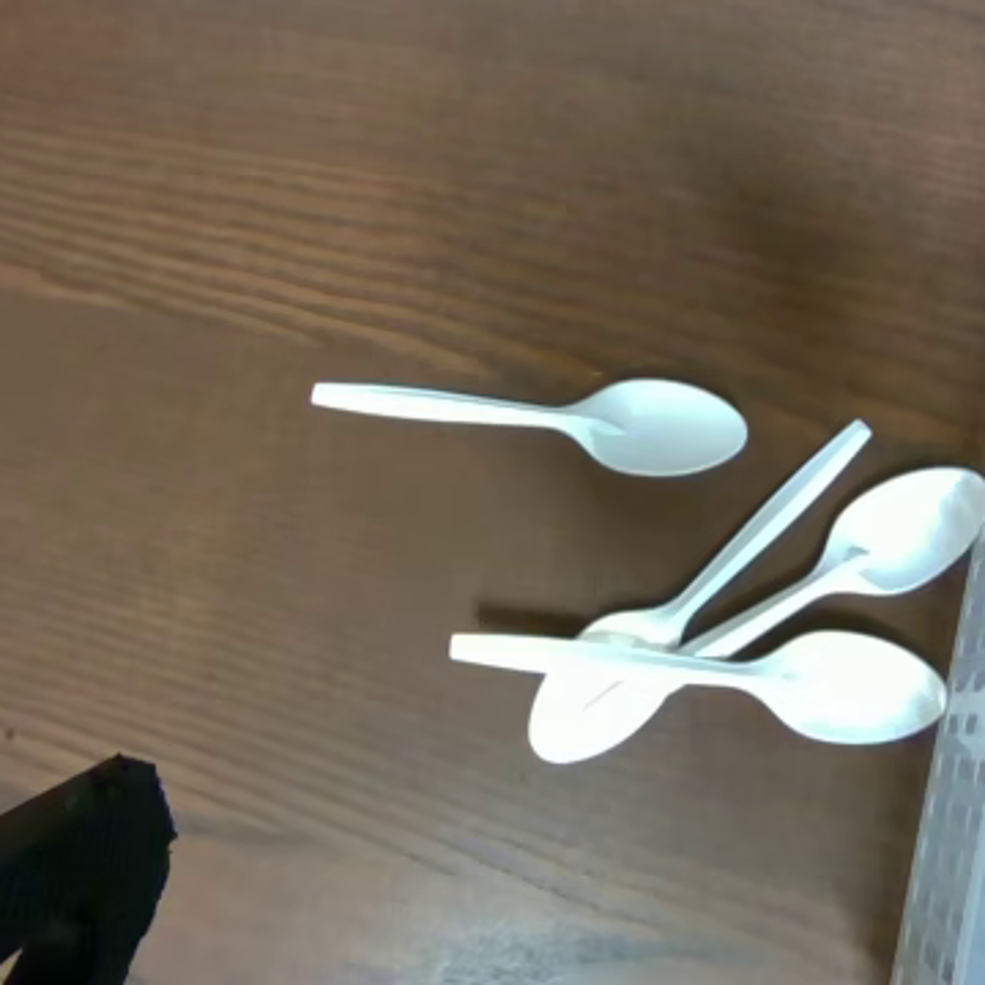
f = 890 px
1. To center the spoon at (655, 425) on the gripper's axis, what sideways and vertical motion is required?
3.1 centimetres right, then 5.1 centimetres down
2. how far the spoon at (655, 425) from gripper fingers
24.6 centimetres
